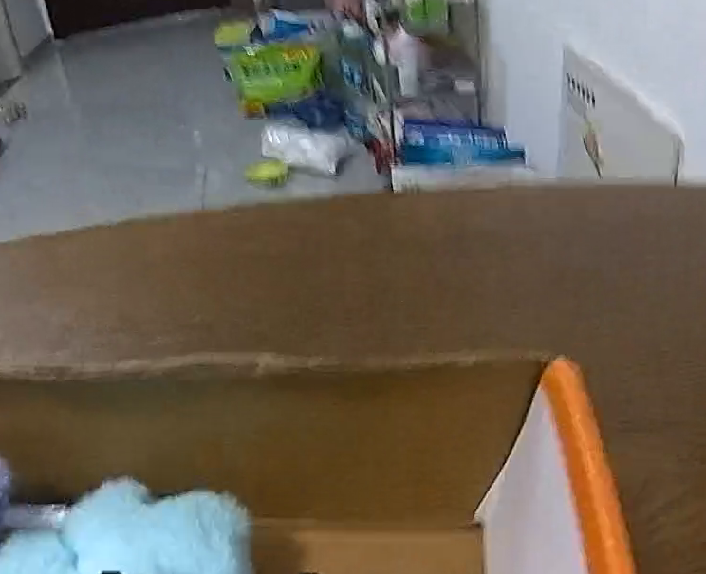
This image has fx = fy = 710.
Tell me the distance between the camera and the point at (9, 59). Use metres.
3.38 m
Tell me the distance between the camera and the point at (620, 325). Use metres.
0.30 m
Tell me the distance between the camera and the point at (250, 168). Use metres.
2.18 m
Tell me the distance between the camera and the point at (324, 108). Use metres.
2.41 m
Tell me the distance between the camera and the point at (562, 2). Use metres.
1.22 m
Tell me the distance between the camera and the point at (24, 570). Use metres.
0.16 m
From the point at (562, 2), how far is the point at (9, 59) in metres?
3.16 m
